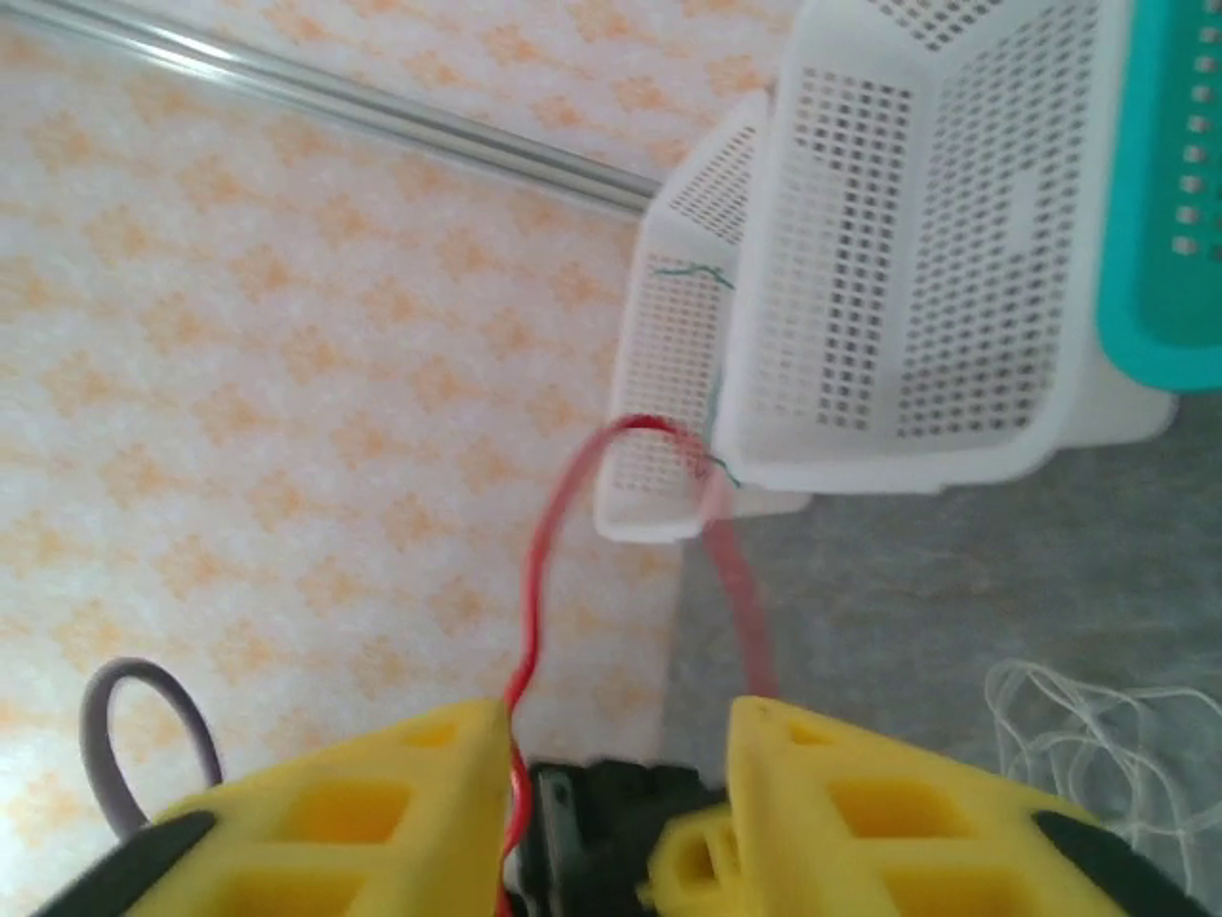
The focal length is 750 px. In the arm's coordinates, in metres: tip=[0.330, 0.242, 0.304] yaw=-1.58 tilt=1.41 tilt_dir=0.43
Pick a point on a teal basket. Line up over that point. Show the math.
Teal basket: at (1159, 295)
Where the gripper would land: right of the picture
Error right in the picture ≈ 0.003 m
Error up in the picture ≈ 0.157 m
Picture right, in the arm's axes = (cos(yaw), sin(yaw)) = (cos(-1.58), sin(-1.58)) = (-0.009, -1.000)
Picture up, in the arm's axes = (-sin(yaw), cos(yaw)) = (1.000, -0.009)
Move = error right × picture right + error up × picture up = 0.003 × (-0.009, -1.000) + 0.157 × (1.000, -0.009) = (0.157, -0.004) m
Target = tip + move = (0.330, 0.242) + (0.157, -0.004) = (0.487, 0.238) m
Distance to move = √(0.157² + (-0.004)²) = 0.157 m
Already lined up (within 0.02 m)? 0.157 ≥ 0.02, so no
